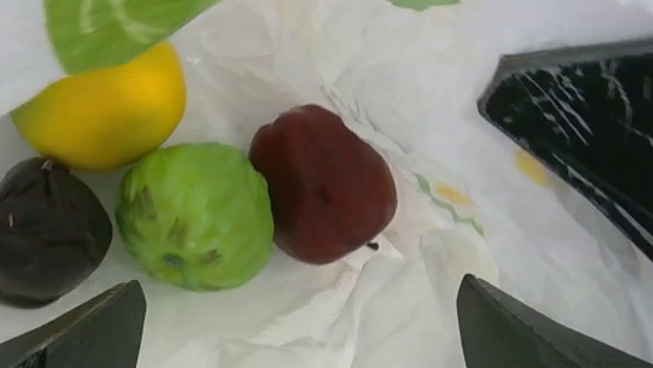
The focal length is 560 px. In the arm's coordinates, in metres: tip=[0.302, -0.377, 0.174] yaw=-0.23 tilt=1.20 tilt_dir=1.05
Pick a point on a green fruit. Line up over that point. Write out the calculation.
Green fruit: pixel (193, 205)
Where the gripper would land: (109, 322)
Gap right in the image ~ 0.011 m
Gap up in the image ~ 0.048 m
Image right, in the arm's axes = (cos(yaw), sin(yaw)) = (cos(-0.23), sin(-0.23)) = (0.974, -0.228)
Image up, in the arm's axes = (-sin(yaw), cos(yaw)) = (0.228, 0.974)
Move = gap right * image right + gap up * image up = 0.011 * (0.974, -0.228) + 0.048 * (0.228, 0.974) = (0.022, 0.044) m
Target = tip + move = (0.302, -0.377) + (0.022, 0.044) = (0.324, -0.333) m
Length of the move = sqrt(0.022**2 + 0.044**2) = 0.049 m
Lined up to begin with (within 0.02 m)? 0.049 >= 0.02, so no
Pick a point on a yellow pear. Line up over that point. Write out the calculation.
Yellow pear: pixel (95, 120)
Where the gripper would land: (109, 322)
Gap right in the image ~ -0.031 m
Gap up in the image ~ 0.079 m
Image right, in the arm's axes = (cos(yaw), sin(yaw)) = (cos(-0.23), sin(-0.23)) = (0.974, -0.228)
Image up, in the arm's axes = (-sin(yaw), cos(yaw)) = (0.228, 0.974)
Move = gap right * image right + gap up * image up = -0.031 * (0.974, -0.228) + 0.079 * (0.228, 0.974) = (-0.012, 0.084) m
Target = tip + move = (0.302, -0.377) + (-0.012, 0.084) = (0.290, -0.293) m
Length of the move = sqrt((-0.012)**2 + 0.084**2) = 0.085 m
Lined up to begin with (within 0.02 m)? 0.085 >= 0.02, so no
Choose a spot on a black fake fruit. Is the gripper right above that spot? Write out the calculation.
Black fake fruit: pixel (39, 233)
Where the gripper would land: (109, 322)
Gap right in the image ~ -0.047 m
Gap up in the image ~ 0.030 m
Image right, in the arm's axes = (cos(yaw), sin(yaw)) = (cos(-0.23), sin(-0.23)) = (0.974, -0.228)
Image up, in the arm's axes = (-sin(yaw), cos(yaw)) = (0.228, 0.974)
Move = gap right * image right + gap up * image up = -0.047 * (0.974, -0.228) + 0.030 * (0.228, 0.974) = (-0.039, 0.040) m
Target = tip + move = (0.302, -0.377) + (-0.039, 0.040) = (0.263, -0.337) m
Length of the move = sqrt((-0.039)**2 + 0.040**2) = 0.056 m
Lined up (within 0.02 m)? 0.056 >= 0.02, so no
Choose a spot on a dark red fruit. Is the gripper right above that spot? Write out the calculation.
Dark red fruit: pixel (332, 193)
Where the gripper would land: (109, 322)
Gap right in the image ~ 0.082 m
Gap up in the image ~ 0.062 m
Image right, in the arm's axes = (cos(yaw), sin(yaw)) = (cos(-0.23), sin(-0.23)) = (0.974, -0.228)
Image up, in the arm's axes = (-sin(yaw), cos(yaw)) = (0.228, 0.974)
Move = gap right * image right + gap up * image up = 0.082 * (0.974, -0.228) + 0.062 * (0.228, 0.974) = (0.094, 0.042) m
Target = tip + move = (0.302, -0.377) + (0.094, 0.042) = (0.396, -0.335) m
Length of the move = sqrt(0.094**2 + 0.042**2) = 0.103 m
Lined up (within 0.02 m)? 0.103 >= 0.02, so no
